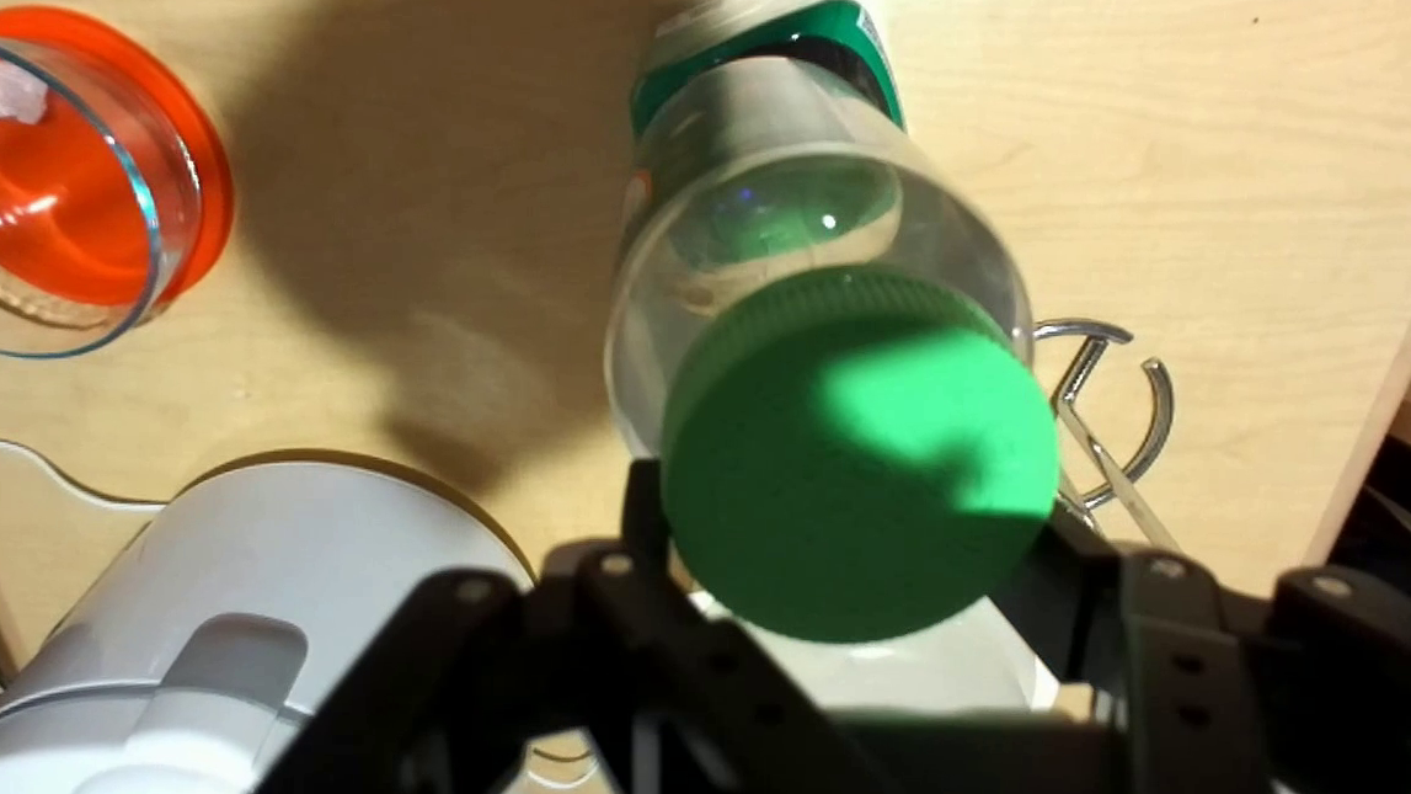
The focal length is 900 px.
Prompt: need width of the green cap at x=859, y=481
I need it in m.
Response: approx. 0.056 m

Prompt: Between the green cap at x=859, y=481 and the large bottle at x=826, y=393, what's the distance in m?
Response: approx. 0.015 m

